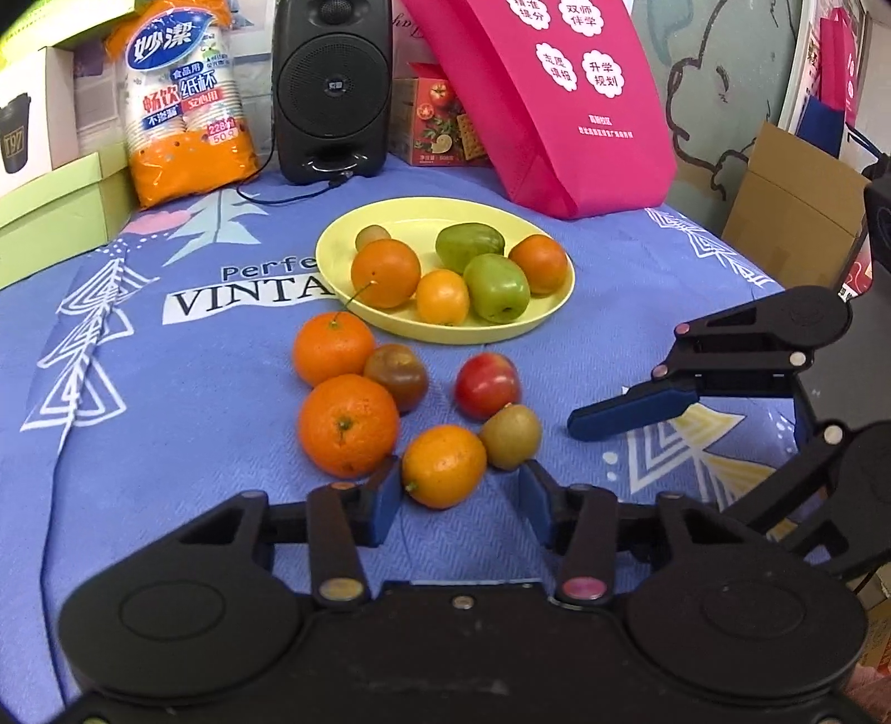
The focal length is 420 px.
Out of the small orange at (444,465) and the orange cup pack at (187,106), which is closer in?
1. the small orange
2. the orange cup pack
1
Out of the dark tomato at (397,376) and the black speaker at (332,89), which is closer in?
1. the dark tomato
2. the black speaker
1
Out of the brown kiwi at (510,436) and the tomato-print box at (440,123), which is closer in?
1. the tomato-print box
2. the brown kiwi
2
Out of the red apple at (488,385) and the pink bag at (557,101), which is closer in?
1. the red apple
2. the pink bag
1
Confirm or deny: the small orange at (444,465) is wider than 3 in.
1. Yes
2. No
2
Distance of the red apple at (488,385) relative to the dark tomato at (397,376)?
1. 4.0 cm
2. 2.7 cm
1
